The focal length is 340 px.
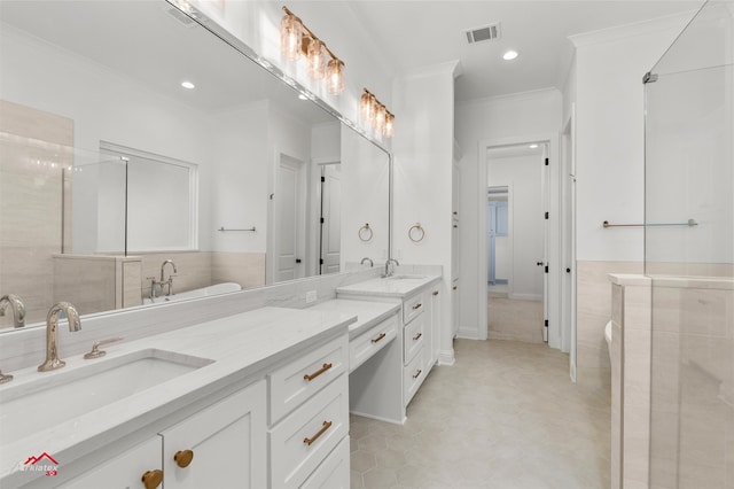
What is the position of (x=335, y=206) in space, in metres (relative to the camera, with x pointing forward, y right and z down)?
(2.45, -0.23, -0.28)

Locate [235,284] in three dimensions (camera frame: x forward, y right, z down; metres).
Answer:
(1.56, -0.60, 0.18)

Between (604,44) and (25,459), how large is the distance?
3.96m

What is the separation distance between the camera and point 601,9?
2.57 meters

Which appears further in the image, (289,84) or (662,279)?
(289,84)

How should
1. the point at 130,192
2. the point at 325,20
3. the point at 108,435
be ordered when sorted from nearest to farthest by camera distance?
the point at 108,435
the point at 130,192
the point at 325,20

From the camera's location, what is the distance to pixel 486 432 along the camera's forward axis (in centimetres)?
211

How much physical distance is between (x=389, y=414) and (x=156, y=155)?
1.95 m

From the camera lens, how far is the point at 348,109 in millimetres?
2617

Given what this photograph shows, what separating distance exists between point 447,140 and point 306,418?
2846 mm

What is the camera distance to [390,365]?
2.18 meters

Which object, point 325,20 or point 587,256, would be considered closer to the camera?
point 325,20

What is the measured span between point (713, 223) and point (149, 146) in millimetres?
1943

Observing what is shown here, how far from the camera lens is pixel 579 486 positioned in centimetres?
164

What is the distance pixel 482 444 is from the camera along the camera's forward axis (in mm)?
1979

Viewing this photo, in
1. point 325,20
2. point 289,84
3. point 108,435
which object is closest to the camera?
point 108,435

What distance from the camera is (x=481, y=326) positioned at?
4047 mm

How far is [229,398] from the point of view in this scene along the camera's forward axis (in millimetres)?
848

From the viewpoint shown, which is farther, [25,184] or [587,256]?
[587,256]

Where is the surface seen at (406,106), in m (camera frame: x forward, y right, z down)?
(3.47, 0.40, -1.41)

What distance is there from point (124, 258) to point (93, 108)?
1.53 feet

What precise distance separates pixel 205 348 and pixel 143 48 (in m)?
1.03

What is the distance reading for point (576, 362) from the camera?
2881 mm
